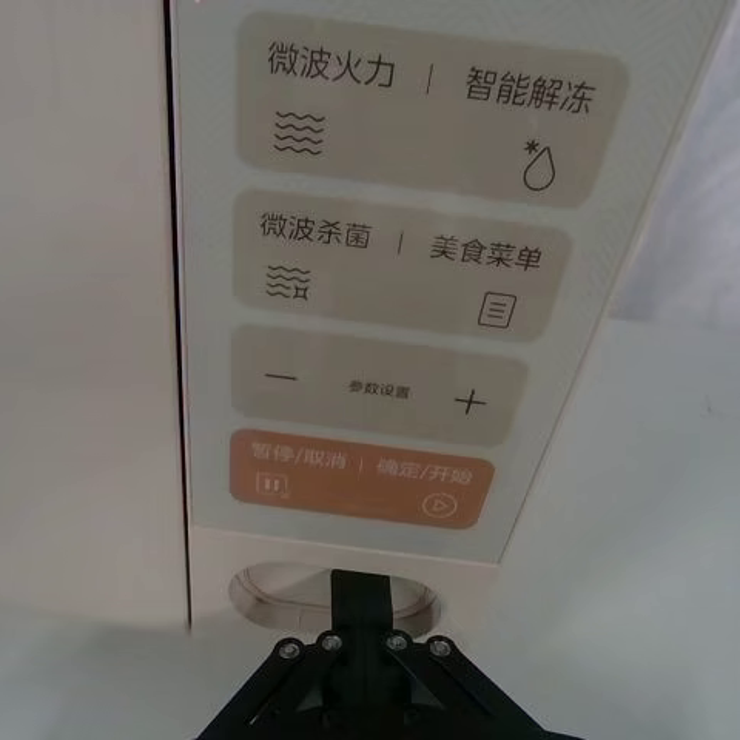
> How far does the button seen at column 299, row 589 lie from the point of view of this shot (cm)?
16.5 cm
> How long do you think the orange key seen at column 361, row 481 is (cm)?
5.8 cm
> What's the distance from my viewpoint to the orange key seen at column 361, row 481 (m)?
0.137 m
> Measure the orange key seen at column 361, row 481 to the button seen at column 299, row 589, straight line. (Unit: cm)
4.7 cm
